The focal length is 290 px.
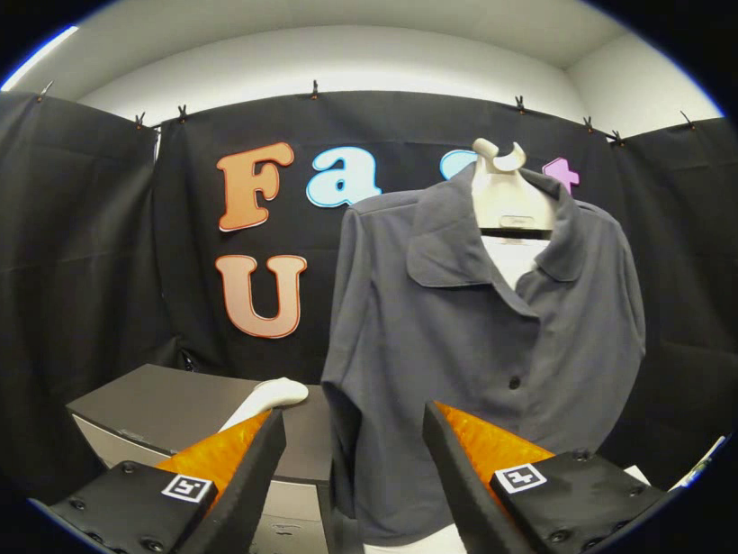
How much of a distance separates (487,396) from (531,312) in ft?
0.411

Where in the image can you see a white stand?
(509, 200)

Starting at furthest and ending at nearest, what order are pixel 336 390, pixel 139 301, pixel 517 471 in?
pixel 139 301
pixel 336 390
pixel 517 471

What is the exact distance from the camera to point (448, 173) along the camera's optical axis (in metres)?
0.917

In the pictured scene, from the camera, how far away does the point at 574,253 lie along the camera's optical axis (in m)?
0.292

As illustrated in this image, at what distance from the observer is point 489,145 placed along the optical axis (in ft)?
1.031

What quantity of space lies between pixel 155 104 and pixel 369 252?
57.20 inches

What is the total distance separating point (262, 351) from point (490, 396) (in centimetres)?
89.5

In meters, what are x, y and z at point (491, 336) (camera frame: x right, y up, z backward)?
(0.140, -0.075, -0.300)

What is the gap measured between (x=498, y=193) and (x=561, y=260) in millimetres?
123

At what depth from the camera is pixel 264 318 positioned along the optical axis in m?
0.972

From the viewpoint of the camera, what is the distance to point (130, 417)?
31.2cm

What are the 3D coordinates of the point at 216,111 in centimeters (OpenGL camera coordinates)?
(-59.8, 77.9, -85.7)

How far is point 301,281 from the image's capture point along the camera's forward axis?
3.092ft

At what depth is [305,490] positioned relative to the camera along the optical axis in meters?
0.275

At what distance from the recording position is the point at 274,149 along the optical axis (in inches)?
35.03

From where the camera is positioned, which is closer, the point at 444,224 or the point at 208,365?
the point at 444,224

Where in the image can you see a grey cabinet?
(172, 406)

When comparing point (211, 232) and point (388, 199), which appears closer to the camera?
point (388, 199)
